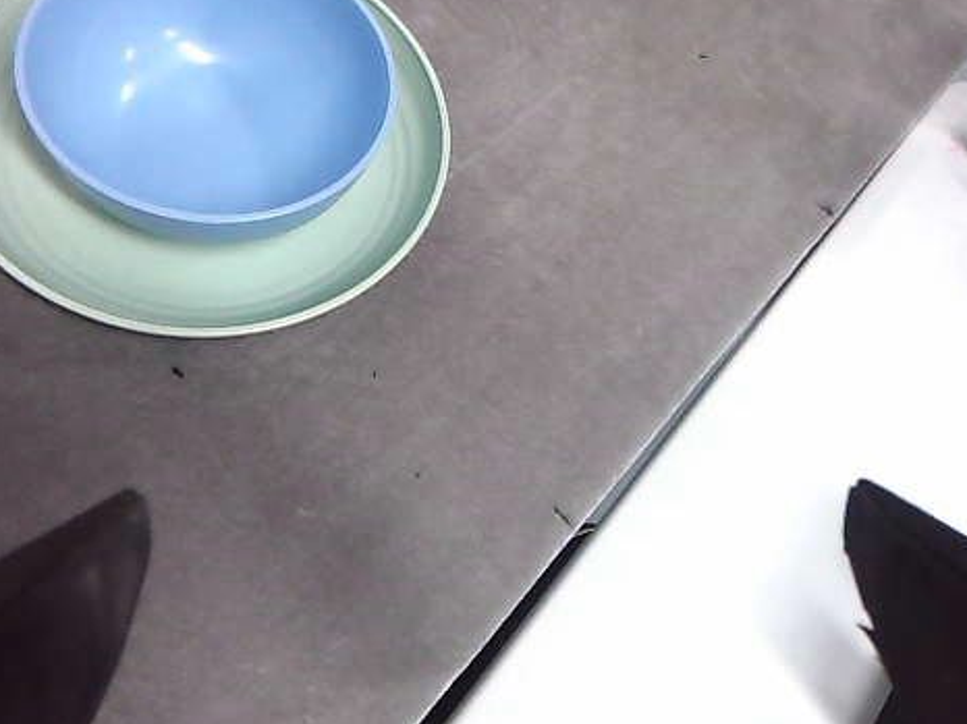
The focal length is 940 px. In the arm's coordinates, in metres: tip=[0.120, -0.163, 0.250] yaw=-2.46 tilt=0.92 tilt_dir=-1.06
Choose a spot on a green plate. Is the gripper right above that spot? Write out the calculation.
Green plate: pixel (127, 279)
Where the gripper would land: (359, 722)
Gap right in the picture ~ -0.100 m
Gap up in the picture ~ 0.152 m
Picture right, in the arm's axes = (cos(yaw), sin(yaw)) = (cos(-2.46), sin(-2.46)) = (-0.777, -0.630)
Picture up, in the arm's axes = (-sin(yaw), cos(yaw)) = (0.630, -0.777)
Move = gap right * picture right + gap up * picture up = -0.100 * (-0.777, -0.630) + 0.152 * (0.630, -0.777) = (0.173, -0.055) m
Goal = tip + move = (0.120, -0.163) + (0.173, -0.055) = (0.293, -0.218) m
Length of the move = sqrt(0.173**2 + (-0.055)**2) = 0.182 m
Lined up (within 0.02 m)? 0.182 >= 0.02, so no
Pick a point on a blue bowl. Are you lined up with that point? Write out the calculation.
Blue bowl: pixel (206, 75)
Where the gripper would land: (359, 722)
Gap right in the picture ~ -0.086 m
Gap up in the picture ~ 0.255 m
Picture right, in the arm's axes = (cos(yaw), sin(yaw)) = (cos(-2.46), sin(-2.46)) = (-0.777, -0.630)
Picture up, in the arm's axes = (-sin(yaw), cos(yaw)) = (0.630, -0.777)
Move = gap right * picture right + gap up * picture up = -0.086 * (-0.777, -0.630) + 0.255 * (0.630, -0.777) = (0.227, -0.144) m
Goal = tip + move = (0.120, -0.163) + (0.227, -0.144) = (0.347, -0.307) m
Length of the move = sqrt(0.227**2 + (-0.144)**2) = 0.269 m
Lined up (within 0.02 m)? 0.269 >= 0.02, so no
